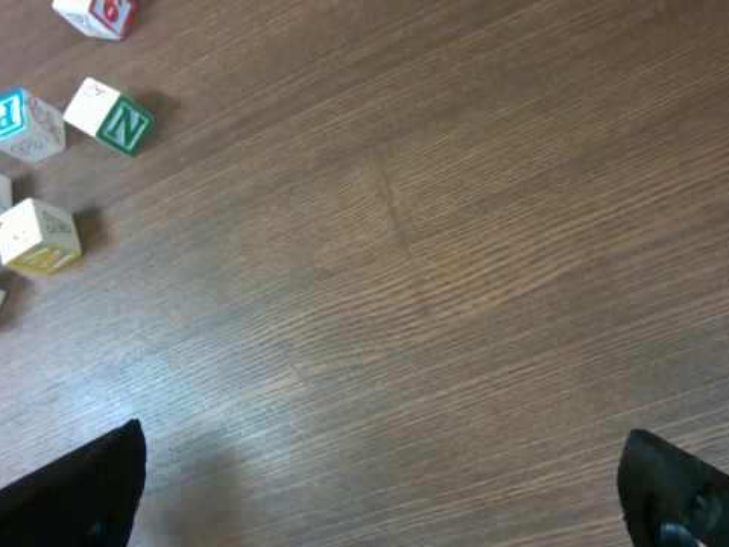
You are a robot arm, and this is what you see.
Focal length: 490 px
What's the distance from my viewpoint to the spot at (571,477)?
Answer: 8.2 inches
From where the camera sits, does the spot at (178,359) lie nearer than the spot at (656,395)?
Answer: no
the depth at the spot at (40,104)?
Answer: 12.6 inches
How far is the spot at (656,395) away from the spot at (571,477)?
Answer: 2.0 inches
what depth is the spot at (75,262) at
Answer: 12.2 inches
